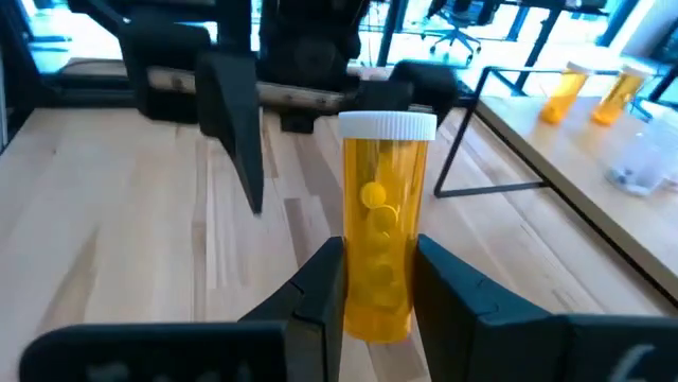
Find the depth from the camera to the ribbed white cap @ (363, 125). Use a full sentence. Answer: The depth at the ribbed white cap @ (363, 125) is 0.088 m.
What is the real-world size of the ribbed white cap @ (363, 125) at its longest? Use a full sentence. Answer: The estimated length of the ribbed white cap @ (363, 125) is 0.026 m.
